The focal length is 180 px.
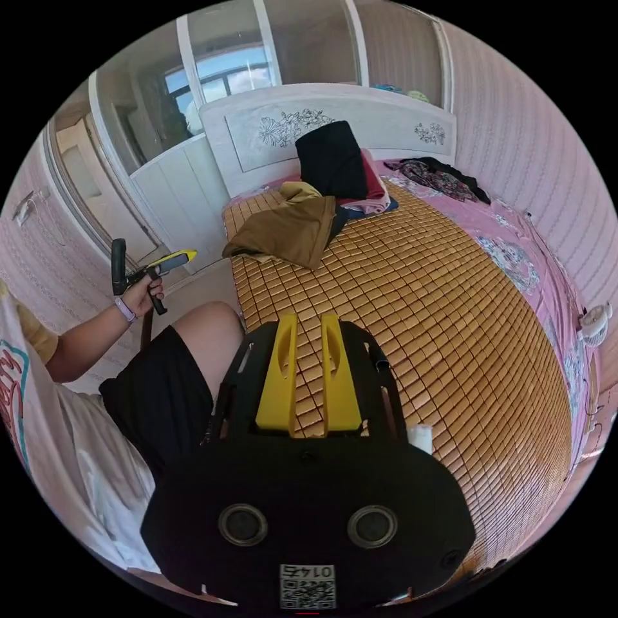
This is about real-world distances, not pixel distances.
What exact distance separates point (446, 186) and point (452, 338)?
0.970m

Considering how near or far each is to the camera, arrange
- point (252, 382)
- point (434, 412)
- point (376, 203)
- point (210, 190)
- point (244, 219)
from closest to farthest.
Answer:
point (252, 382)
point (434, 412)
point (376, 203)
point (244, 219)
point (210, 190)

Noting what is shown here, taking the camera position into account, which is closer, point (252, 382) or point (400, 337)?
point (252, 382)

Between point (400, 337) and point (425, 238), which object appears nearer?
point (400, 337)

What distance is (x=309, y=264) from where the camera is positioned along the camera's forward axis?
47.4 cm

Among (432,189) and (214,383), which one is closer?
(214,383)

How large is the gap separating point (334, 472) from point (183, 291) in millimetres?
1728

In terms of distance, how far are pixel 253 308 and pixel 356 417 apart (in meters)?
0.427

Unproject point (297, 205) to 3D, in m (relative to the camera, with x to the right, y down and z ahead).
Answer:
(-0.041, -0.356, 0.522)

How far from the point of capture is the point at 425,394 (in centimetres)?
30.9

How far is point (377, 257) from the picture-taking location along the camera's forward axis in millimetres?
492

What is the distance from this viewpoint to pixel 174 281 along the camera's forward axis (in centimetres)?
133.6

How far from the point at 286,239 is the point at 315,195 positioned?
0.605 ft

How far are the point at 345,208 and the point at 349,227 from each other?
0.069m

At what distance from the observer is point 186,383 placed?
12.32 inches

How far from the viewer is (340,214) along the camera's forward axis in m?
0.516

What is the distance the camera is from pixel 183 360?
33.7cm

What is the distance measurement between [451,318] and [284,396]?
0.492 metres

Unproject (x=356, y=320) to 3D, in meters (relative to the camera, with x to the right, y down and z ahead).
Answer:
(0.106, 0.011, 0.403)

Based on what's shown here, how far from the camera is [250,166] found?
2.448 feet

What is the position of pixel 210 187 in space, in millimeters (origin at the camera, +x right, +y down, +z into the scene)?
(-622, -795, 852)

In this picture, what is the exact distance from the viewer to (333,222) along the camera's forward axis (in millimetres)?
498

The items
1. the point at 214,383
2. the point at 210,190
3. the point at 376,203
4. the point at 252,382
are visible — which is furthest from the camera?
the point at 210,190
